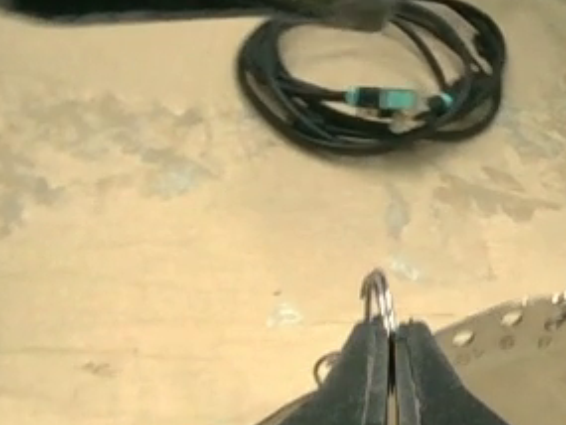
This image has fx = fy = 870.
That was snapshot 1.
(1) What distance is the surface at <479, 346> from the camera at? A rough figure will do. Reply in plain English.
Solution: The distance from the camera to the surface at <479, 346> is 16 centimetres.
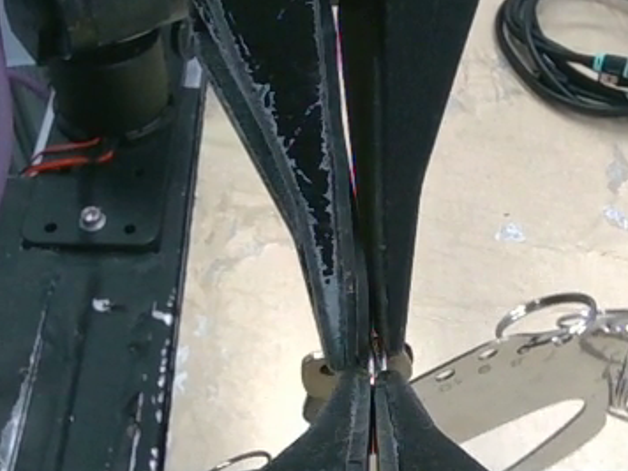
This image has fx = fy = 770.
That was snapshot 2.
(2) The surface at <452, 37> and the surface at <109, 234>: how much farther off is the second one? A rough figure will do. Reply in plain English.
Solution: The depth of the surface at <109, 234> exceeds that of the surface at <452, 37> by 30 centimetres.
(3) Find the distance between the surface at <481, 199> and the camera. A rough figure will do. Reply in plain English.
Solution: The surface at <481, 199> sits 45 centimetres from the camera.
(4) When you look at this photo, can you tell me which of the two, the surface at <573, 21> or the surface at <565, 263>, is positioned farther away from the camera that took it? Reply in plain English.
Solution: Between the surface at <573, 21> and the surface at <565, 263>, the one lying at greater depth is the surface at <573, 21>.
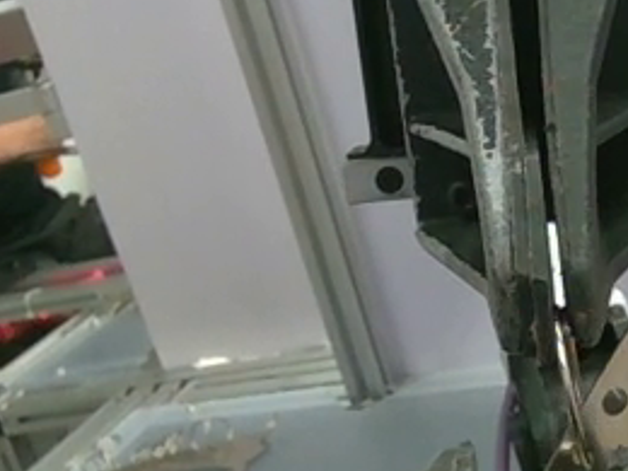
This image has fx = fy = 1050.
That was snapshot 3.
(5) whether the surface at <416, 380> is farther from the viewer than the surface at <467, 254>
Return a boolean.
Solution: true
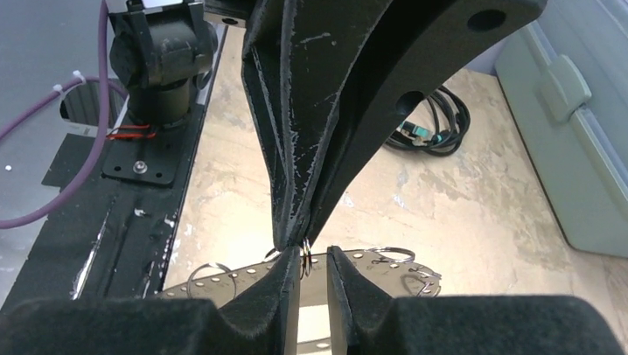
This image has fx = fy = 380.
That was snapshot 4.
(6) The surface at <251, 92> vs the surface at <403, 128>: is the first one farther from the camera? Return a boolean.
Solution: false
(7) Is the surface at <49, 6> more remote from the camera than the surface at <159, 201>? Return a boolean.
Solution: true
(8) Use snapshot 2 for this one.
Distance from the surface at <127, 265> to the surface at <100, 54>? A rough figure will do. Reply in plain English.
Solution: As the crow flies, the surface at <100, 54> to the surface at <127, 265> is 11 centimetres.
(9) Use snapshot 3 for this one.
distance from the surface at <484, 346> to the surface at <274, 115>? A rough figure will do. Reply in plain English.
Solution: The surface at <484, 346> and the surface at <274, 115> sit about 24 centimetres from each other.
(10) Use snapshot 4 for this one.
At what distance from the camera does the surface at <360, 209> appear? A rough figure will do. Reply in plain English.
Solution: The distance between the lens and the surface at <360, 209> is 45 centimetres.
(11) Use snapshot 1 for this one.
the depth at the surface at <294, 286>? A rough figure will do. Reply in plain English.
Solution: The surface at <294, 286> is at a depth of 44 centimetres.
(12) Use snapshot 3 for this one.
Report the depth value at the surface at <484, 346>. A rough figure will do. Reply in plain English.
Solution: Looking through the camera, the surface at <484, 346> is about 83 centimetres away.
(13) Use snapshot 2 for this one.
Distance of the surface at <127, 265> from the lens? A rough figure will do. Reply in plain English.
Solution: The estimated depth of the surface at <127, 265> from the camera is 41 centimetres.
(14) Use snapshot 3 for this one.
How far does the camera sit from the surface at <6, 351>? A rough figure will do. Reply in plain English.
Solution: The estimated depth of the surface at <6, 351> from the camera is 174 centimetres.
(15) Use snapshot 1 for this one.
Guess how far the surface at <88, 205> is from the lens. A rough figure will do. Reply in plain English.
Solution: The distance from the camera to the surface at <88, 205> is 47 centimetres.
